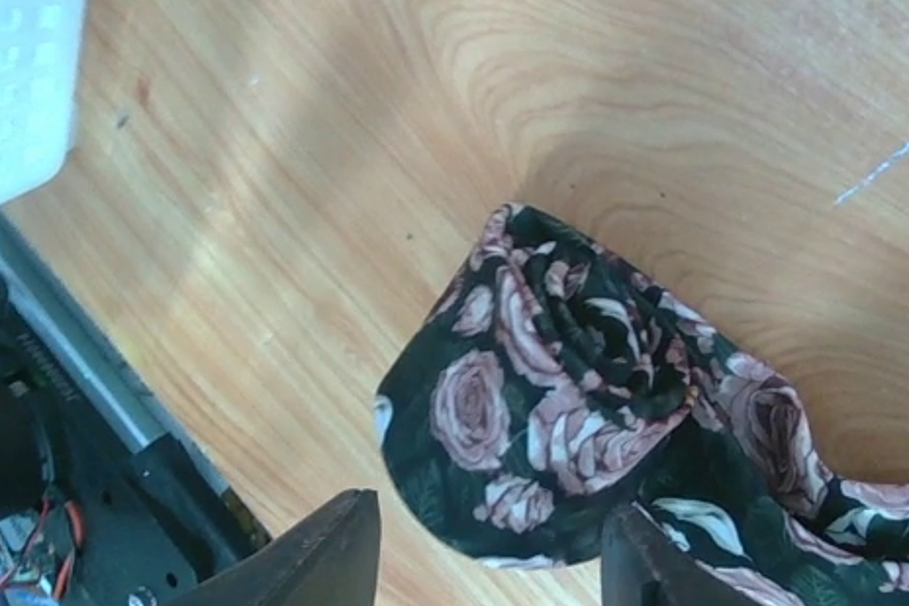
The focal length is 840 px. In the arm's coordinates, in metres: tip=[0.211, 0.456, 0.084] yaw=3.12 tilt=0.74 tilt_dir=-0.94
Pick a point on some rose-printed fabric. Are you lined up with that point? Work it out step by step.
Rose-printed fabric: at (576, 403)
Spot straight below the gripper: (531, 477)
Gap right in the picture ≈ 0.006 m
Gap up in the picture ≈ 0.014 m
Picture right, in the arm's axes = (cos(yaw), sin(yaw)) = (cos(3.12), sin(3.12)) = (-1.000, 0.022)
Picture up, in the arm's axes = (-sin(yaw), cos(yaw)) = (-0.022, -1.000)
Move = gap right × picture right + gap up × picture up = 0.006 × (-1.000, 0.022) + 0.014 × (-0.022, -1.000) = (-0.006, -0.014) m
Goal = tip + move = (0.211, 0.456) + (-0.006, -0.014) = (0.205, 0.442) m
Distance to move = √((-0.006)² + (-0.014)²) = 0.015 m
Lined up (within 0.02 m)? 0.015 < 0.02, so yes
